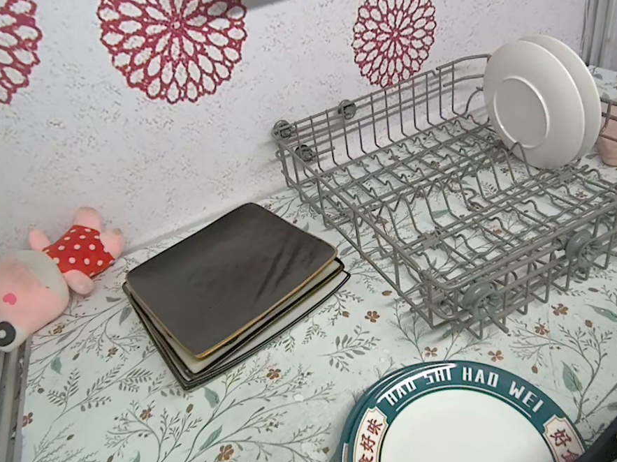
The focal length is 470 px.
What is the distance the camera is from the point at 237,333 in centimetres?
47.9

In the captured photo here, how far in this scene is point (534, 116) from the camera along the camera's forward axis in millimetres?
652

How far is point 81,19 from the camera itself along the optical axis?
0.618m

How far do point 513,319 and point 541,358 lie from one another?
0.170 feet

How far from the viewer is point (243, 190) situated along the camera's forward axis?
82.3cm

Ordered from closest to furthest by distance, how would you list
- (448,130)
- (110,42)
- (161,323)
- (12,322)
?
(161,323) → (12,322) → (110,42) → (448,130)

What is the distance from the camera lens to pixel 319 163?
82.8 cm

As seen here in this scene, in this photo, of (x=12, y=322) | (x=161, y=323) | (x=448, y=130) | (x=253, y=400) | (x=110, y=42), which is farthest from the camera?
(x=448, y=130)

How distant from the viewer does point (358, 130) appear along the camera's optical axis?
33.08 inches

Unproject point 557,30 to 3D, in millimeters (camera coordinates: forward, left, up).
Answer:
(965, -512, 386)

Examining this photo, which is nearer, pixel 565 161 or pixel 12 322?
pixel 12 322

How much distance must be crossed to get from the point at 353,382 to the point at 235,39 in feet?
1.652

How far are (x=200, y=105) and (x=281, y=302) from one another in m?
0.368

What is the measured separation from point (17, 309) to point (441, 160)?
0.647 metres

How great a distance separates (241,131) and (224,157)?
0.160ft

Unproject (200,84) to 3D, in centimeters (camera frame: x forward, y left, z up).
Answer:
(71.9, 16.6, 20.9)

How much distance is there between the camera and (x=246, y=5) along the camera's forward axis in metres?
0.697

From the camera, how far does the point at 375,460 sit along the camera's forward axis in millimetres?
391

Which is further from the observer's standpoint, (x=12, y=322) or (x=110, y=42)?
(x=110, y=42)

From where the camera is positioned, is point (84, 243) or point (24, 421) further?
point (84, 243)

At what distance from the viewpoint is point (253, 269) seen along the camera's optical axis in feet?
1.823

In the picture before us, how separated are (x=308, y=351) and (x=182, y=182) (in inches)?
15.03

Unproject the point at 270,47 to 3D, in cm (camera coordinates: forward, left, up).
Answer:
(73.8, 6.1, 27.0)
